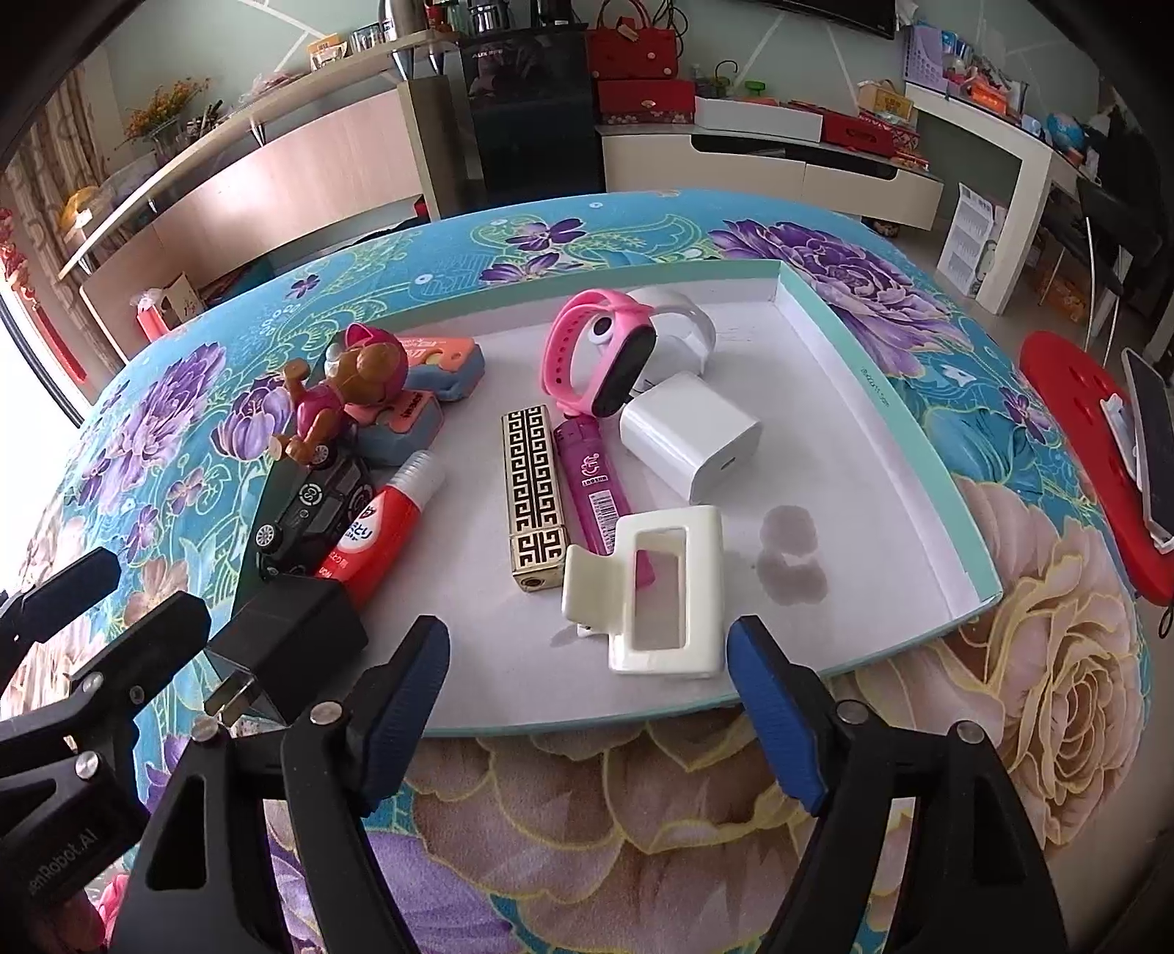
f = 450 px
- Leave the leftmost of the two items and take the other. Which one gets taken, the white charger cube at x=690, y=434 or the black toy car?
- the white charger cube
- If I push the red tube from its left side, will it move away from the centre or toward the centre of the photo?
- toward the centre
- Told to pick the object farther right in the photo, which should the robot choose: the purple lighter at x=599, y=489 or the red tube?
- the purple lighter
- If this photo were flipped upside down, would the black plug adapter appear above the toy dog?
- yes
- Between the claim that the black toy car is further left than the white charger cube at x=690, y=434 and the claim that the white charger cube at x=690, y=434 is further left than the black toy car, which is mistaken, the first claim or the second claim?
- the second claim
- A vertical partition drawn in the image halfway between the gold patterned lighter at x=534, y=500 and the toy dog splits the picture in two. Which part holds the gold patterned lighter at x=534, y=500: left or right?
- right
